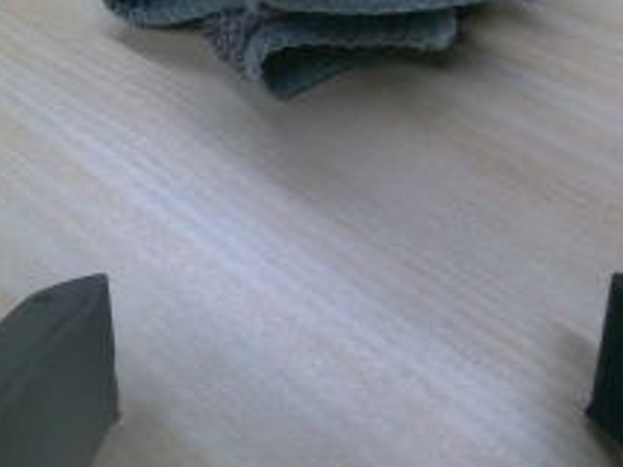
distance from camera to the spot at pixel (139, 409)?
approximately 4.1 inches

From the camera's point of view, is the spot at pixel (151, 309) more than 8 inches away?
no

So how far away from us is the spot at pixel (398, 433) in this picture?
approximately 4.0 inches

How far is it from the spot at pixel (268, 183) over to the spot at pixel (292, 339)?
approximately 1.3 inches

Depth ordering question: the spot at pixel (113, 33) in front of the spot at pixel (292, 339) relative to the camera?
no

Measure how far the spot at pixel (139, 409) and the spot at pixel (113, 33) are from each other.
approximately 3.5 inches

